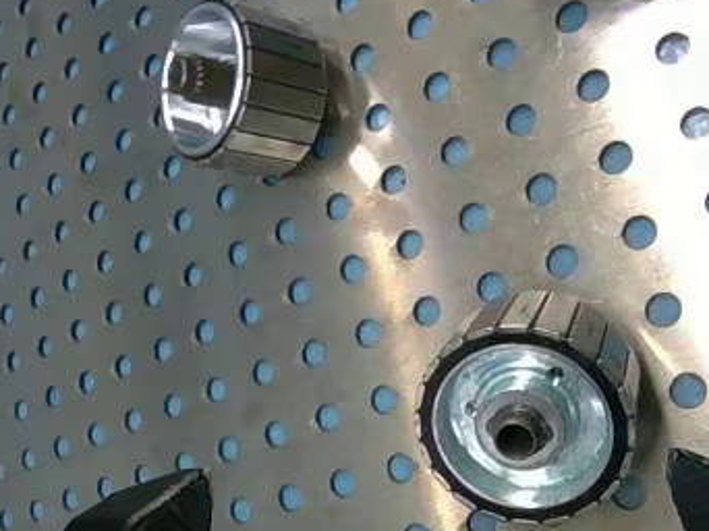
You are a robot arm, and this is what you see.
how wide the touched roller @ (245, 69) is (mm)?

The width across the touched roller @ (245, 69) works out to 36 mm.

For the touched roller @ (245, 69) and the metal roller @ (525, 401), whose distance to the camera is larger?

Measured from the camera, the farther of the touched roller @ (245, 69) and the metal roller @ (525, 401) is the touched roller.

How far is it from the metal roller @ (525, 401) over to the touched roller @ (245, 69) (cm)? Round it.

The distance from the metal roller @ (525, 401) to the touched roller @ (245, 69) is 9 cm.

